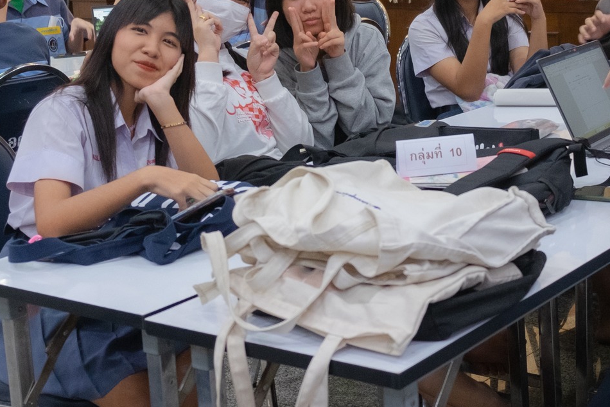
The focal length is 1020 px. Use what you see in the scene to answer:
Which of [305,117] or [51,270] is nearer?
[51,270]

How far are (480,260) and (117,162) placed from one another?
3.29 ft

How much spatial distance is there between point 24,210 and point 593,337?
132cm

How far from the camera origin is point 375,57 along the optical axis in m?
2.98

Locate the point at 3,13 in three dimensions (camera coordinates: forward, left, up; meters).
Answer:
(4.73, 1.33, 0.85)

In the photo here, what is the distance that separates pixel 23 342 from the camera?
1.77 m

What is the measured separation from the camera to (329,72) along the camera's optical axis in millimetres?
2836

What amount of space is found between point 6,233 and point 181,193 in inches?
17.9

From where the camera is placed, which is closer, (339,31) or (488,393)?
(488,393)

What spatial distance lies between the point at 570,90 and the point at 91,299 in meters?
1.09

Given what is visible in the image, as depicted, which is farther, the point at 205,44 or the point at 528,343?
the point at 528,343

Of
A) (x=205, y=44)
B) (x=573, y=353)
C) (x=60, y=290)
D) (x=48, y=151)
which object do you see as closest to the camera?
(x=60, y=290)

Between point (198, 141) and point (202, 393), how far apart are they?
75cm

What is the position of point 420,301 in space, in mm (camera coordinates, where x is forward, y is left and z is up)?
(1278, -144, -122)

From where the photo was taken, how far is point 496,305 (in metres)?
1.35

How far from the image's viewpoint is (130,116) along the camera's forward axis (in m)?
2.16

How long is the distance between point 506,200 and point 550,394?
1017 mm

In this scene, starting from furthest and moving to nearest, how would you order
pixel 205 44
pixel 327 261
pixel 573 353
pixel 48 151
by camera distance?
pixel 573 353, pixel 205 44, pixel 48 151, pixel 327 261

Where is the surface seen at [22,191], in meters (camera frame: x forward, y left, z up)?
(2.04, 0.53, 0.03)

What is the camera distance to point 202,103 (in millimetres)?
2318

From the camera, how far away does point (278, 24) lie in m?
2.87

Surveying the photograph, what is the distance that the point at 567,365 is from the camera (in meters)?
2.84

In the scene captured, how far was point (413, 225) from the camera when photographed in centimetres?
132
